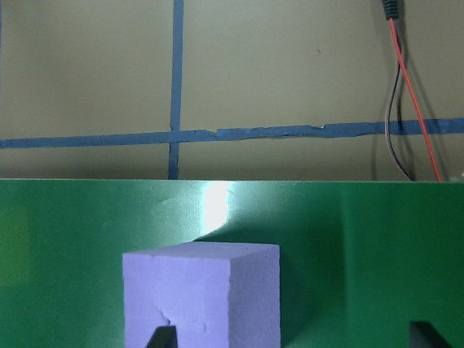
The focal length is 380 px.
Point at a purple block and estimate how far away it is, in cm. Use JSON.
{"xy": [213, 289], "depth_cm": 17.4}
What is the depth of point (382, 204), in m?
0.195
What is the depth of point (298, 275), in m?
0.212
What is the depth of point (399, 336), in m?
0.191
